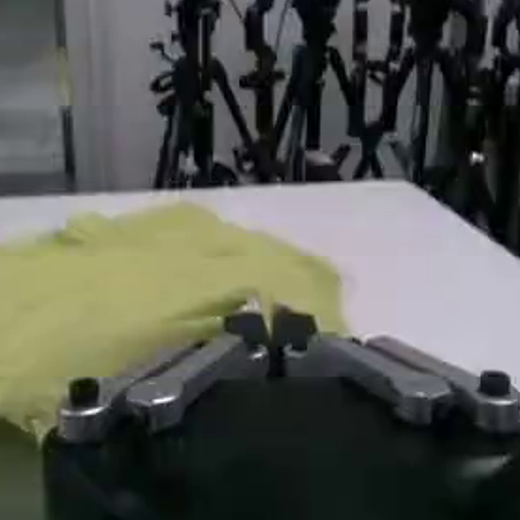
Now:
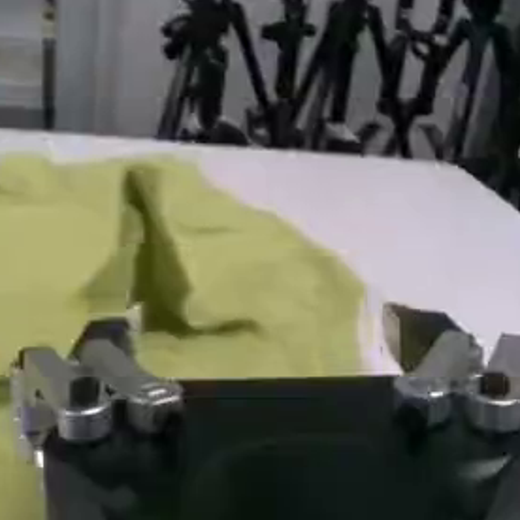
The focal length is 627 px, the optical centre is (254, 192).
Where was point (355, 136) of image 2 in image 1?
[330, 159]
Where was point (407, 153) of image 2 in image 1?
[377, 169]
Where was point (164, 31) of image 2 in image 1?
[153, 87]
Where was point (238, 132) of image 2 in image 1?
[228, 170]
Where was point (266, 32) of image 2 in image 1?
[243, 81]
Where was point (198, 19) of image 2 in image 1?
[184, 77]
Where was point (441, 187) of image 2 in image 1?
[395, 199]
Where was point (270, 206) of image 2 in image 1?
[270, 228]
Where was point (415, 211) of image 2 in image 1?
[375, 219]
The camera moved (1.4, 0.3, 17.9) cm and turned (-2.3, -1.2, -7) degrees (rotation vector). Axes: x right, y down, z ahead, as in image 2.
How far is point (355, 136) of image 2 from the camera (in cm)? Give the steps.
Same point in image 1: (330, 159)
Lens distortion: small
Without the rotation = (330, 159) rotated by (2.3, 1.2, 7) degrees = (349, 144)
Parallax in y = 144 − 136 = 8 px, too small to triangulate
Estimated depth ≈ 131.2 cm
